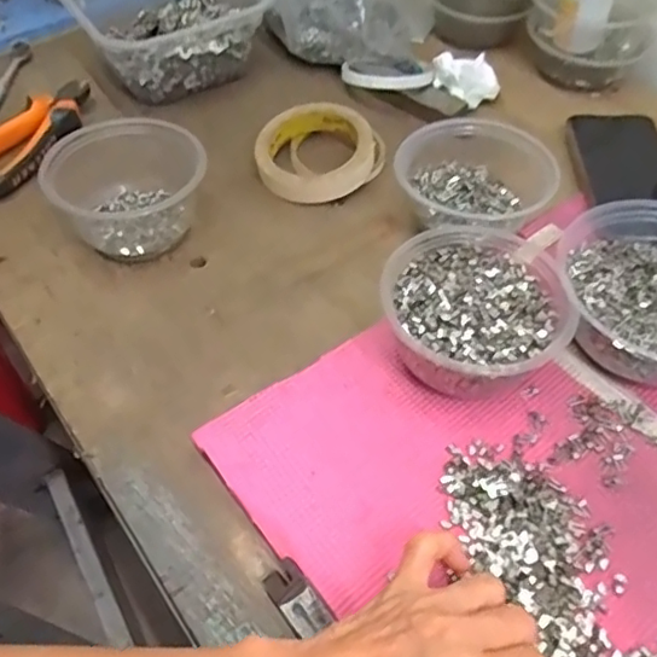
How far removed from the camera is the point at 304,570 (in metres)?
0.37

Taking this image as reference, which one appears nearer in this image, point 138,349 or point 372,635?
point 372,635

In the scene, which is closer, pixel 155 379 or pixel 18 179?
pixel 155 379

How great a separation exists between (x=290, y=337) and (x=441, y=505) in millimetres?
161

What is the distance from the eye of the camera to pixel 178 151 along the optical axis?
23.35 inches

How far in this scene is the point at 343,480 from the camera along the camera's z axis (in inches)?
15.83

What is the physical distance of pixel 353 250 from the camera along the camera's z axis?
1.765 ft

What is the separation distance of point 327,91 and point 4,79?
1.016ft

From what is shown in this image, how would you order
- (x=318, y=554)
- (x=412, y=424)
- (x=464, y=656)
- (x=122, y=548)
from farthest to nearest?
(x=122, y=548) > (x=412, y=424) > (x=318, y=554) > (x=464, y=656)

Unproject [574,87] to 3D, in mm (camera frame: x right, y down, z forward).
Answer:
(236, -232, 658)

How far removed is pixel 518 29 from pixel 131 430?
1.821 feet

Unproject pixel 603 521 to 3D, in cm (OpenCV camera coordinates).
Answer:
(15.5, 10.9, 38.7)

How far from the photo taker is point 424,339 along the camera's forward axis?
408 millimetres

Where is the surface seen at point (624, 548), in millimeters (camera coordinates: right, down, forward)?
(163, 121, 377)

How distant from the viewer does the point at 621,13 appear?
611 millimetres

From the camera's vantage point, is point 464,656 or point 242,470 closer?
point 464,656

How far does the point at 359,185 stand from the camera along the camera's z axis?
1.843ft

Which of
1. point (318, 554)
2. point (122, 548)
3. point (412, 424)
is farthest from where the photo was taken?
point (122, 548)

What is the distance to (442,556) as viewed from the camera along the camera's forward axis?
33.7cm

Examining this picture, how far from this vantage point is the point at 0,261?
523mm

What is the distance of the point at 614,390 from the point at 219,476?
25.5cm

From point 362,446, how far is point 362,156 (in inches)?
10.03

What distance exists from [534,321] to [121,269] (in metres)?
0.30
